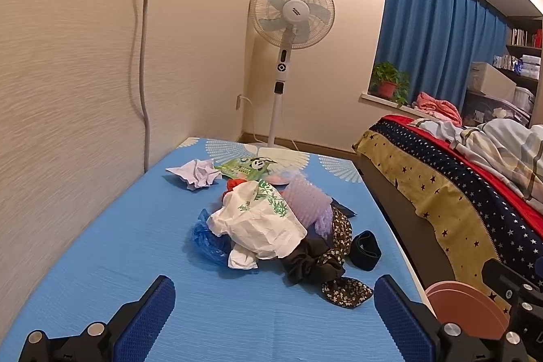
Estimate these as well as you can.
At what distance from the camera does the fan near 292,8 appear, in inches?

36.9 inches

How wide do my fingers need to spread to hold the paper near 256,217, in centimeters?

8.0 centimeters

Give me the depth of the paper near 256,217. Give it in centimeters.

28.8 centimeters

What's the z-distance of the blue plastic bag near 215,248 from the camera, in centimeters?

29.0 centimeters

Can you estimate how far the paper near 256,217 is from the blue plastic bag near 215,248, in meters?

0.062 meters

